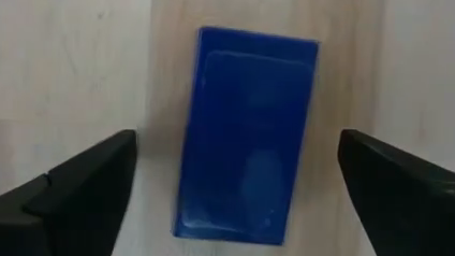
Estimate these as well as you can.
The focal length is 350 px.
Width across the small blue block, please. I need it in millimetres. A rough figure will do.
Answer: 33 millimetres
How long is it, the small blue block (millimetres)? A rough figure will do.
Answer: 60 millimetres
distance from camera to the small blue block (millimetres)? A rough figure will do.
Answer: 97 millimetres
